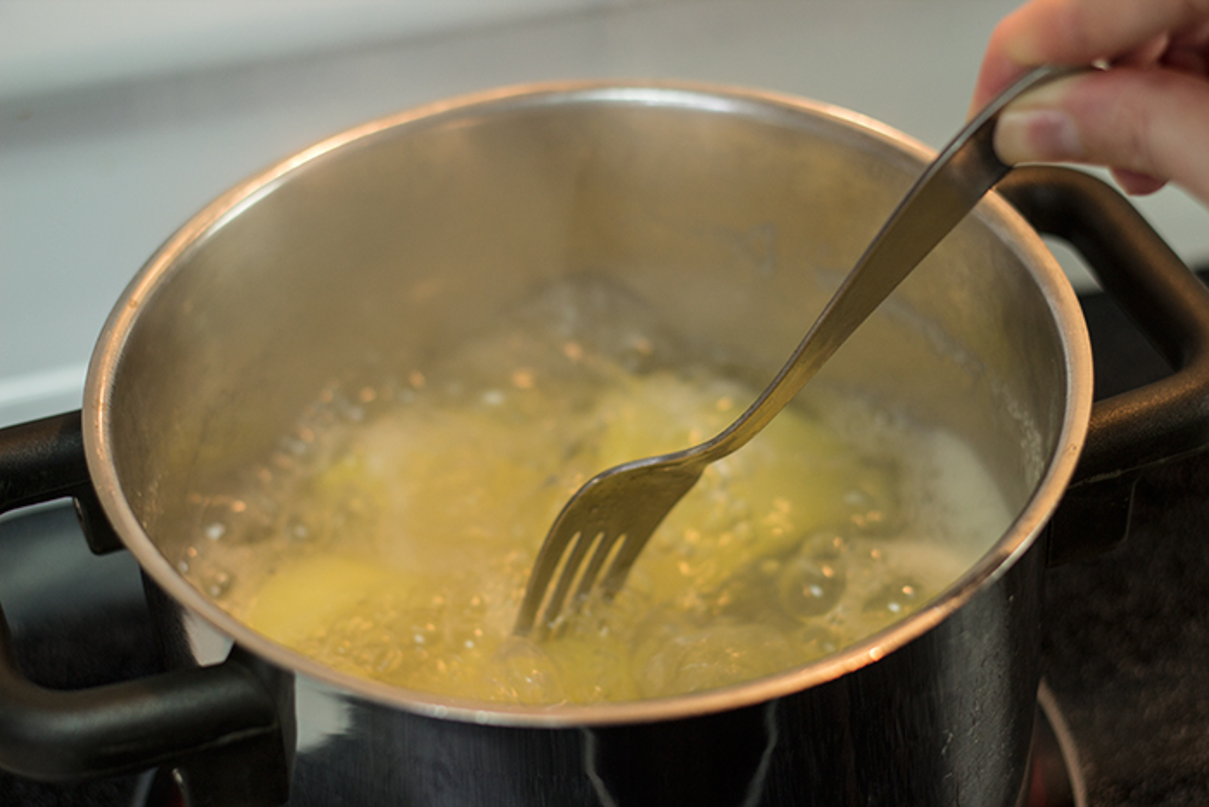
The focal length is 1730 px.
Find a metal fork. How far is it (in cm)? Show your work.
Position in the image: (669, 477)
Opposite edges: (513, 633), (1068, 68)
Size in the image = sqrt((1068 - 513)^2 + (633 - 68)^2) = 792 px
True size: about 16.3 cm
Distance from the camera = focal length * true size / size in the image = 1730 * 16.3 / 792 = 35.6 cm
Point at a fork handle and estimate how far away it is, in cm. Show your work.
Position in the image: (888, 260)
Opposite edges: (715, 460), (1050, 66)
Size in the image = sqrt((1050 - 715)^2 + (460 - 66)^2) = 517 px
True size: about 10.0 cm
Distance from the camera = focal length * true size / size in the image = 1730 * 10.0 / 517 = 33.5 cm
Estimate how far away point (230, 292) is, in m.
0.407
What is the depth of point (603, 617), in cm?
40.1
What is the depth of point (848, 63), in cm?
51.7
